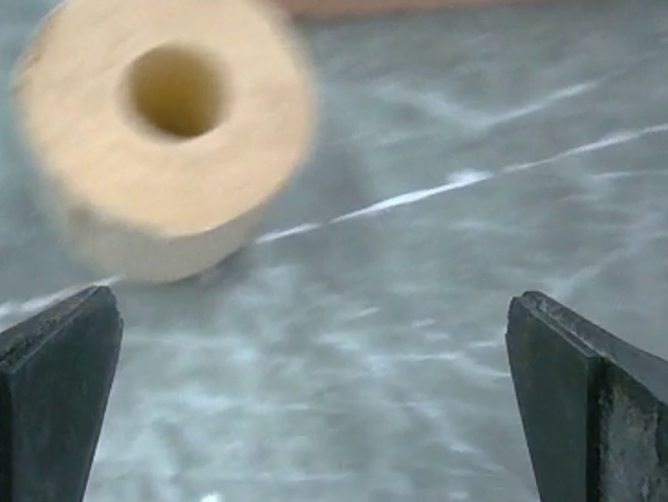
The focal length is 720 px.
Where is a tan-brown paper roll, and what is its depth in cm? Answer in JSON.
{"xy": [167, 96], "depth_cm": 29.9}
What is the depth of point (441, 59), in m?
0.45
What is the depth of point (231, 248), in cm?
33.3
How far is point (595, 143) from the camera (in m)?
0.47
